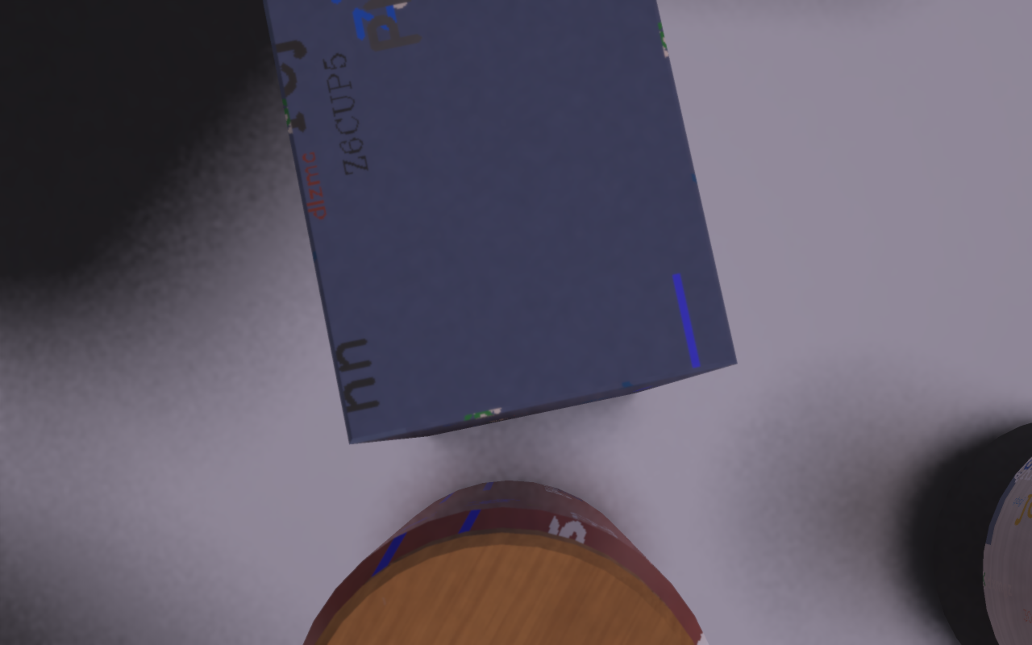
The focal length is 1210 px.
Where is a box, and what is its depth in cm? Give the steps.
Pixel: (496, 206)
Edges: (306, 225), (689, 151)
Size in pixels = sqrt((689 - 306)**2 + (225 - 151)**2) = 390 px
Real size ~ 6.5 cm
Depth = focal length * real size / size in pixels = 1210 * 6.5 / 390 = 20.2 cm
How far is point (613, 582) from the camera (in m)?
0.223
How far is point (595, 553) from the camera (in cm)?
22.5
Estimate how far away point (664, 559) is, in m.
0.370
